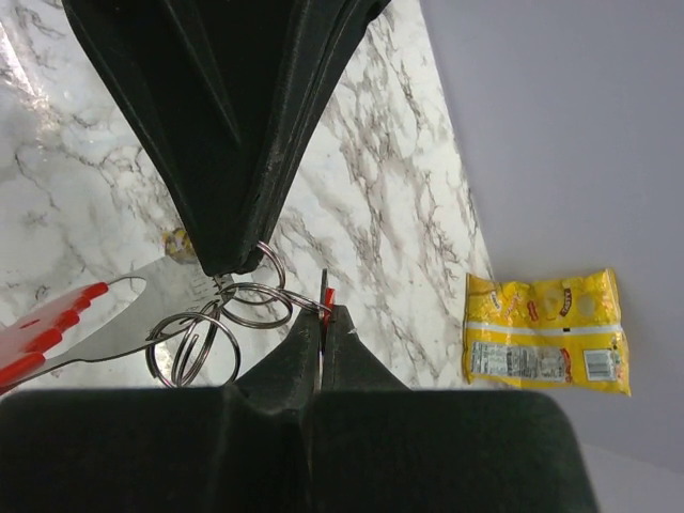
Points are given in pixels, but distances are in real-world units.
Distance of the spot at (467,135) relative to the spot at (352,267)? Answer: Looks like 31 cm.
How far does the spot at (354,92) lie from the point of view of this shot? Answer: It's roughly 55 cm from the lens.
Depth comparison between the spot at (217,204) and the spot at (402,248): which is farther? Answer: The spot at (402,248) is the more distant one.
